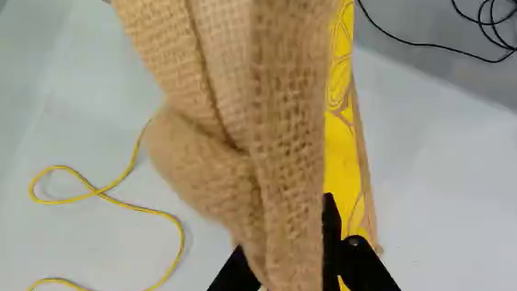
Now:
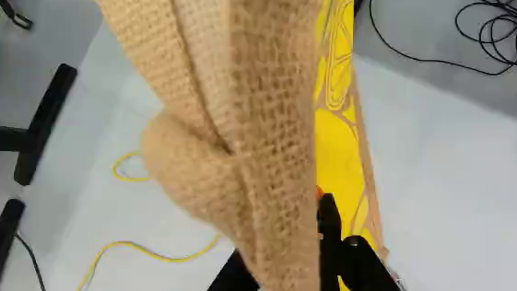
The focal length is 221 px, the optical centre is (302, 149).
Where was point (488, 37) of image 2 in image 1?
[488, 18]
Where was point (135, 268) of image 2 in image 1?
out of view
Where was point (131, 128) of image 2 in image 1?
[50, 134]
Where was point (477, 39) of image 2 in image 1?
[476, 19]
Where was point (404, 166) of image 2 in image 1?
[396, 170]
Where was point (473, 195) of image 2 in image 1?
[471, 201]
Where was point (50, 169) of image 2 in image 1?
out of view
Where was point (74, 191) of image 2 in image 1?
out of view
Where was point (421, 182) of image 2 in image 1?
[415, 189]
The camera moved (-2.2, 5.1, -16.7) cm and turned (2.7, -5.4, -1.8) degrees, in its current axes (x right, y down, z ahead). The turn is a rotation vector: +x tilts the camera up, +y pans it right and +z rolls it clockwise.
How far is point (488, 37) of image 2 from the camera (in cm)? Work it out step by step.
Match in image 1: (488, 18)
Lens distortion: small
With the camera's turn undone = (488, 18) rotated by (-2.7, 5.4, 1.8) degrees = (525, 27)
Parallax in x = 525 - 488 = 37 px
Pixels from centre = 525 - 302 = 223 px
Depth = (focal length * move right - pixels from centre * move ahead) / parallax = (221 * (-2.2) - 223 * (-16.7)) / 37 = (-486.2 - (-3724.1)) / 37 = 3237.9 / 37 = 87.5 cm
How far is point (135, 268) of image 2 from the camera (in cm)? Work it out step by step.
Match in image 1: out of view, so can't triangulate
Estimated depth: about 91.9 cm
